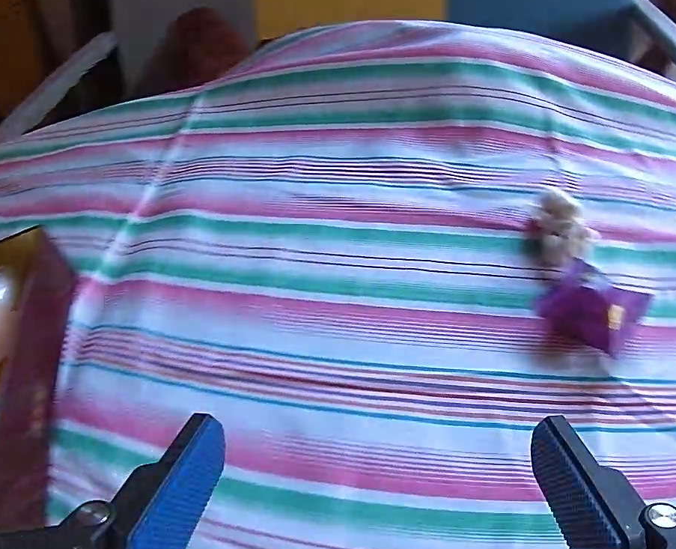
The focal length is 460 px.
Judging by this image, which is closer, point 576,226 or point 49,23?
point 576,226

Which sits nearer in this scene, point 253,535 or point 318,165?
point 253,535

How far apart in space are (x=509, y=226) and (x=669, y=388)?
151mm

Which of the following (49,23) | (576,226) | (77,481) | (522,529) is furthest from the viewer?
(49,23)

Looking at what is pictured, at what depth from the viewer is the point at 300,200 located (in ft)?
1.109

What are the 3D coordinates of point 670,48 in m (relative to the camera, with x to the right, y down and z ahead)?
(0.529, -0.380, 0.537)

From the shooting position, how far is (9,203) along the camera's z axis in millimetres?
430

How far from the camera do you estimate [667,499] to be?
16.5cm

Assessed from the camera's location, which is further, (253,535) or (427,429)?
(427,429)

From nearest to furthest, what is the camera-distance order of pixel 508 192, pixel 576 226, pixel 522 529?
pixel 522 529 < pixel 576 226 < pixel 508 192

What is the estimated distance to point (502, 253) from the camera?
28.4cm

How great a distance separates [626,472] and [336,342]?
174mm

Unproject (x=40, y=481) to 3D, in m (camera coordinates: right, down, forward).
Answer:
(-0.169, 0.111, 0.197)

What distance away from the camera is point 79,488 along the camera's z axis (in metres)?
0.209

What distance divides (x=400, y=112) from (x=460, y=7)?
1.766ft

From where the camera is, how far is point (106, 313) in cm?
29.5

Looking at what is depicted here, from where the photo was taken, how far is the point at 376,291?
27.8 cm

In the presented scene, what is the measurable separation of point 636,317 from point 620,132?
0.220 metres

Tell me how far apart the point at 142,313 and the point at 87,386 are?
0.061 metres

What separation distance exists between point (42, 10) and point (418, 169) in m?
1.510

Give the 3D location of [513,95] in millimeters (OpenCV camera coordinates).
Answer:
(148, -155, 353)

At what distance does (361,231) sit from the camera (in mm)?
311

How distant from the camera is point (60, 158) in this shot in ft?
1.510
